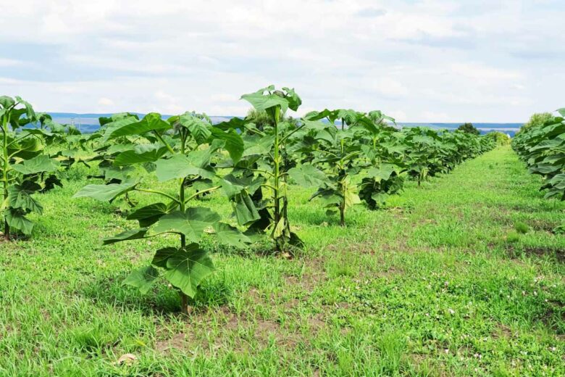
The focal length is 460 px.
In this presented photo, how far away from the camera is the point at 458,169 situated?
18547mm

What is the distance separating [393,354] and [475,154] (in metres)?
29.7

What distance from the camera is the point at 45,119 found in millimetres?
7836

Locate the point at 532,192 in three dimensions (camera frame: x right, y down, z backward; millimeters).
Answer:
(5567, 89, -10281)

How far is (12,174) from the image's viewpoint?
5.80 metres

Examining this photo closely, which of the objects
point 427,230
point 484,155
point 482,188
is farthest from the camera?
point 484,155

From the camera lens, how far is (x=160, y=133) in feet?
10.7

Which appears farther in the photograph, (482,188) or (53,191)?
(482,188)

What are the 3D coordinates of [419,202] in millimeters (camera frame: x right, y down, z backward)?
(2538, 261, -8547)

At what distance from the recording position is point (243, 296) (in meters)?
3.59

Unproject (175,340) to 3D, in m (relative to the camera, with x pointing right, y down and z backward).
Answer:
(-0.68, 0.96, -2.94)

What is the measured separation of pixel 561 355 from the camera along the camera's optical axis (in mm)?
2867

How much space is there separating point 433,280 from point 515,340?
1.08 metres

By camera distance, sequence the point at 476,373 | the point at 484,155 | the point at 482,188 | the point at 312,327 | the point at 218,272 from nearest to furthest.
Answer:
the point at 476,373 < the point at 312,327 < the point at 218,272 < the point at 482,188 < the point at 484,155

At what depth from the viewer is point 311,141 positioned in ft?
17.1

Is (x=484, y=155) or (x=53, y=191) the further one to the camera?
(x=484, y=155)

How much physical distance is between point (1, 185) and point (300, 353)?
5.29 metres

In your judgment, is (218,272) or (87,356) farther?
(218,272)

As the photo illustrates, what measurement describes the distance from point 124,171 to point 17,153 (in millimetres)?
1275

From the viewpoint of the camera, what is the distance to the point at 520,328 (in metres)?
3.22

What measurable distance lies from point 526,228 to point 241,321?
15.3 feet

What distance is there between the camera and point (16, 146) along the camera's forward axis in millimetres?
5121

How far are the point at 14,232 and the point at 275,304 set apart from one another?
3.72 m
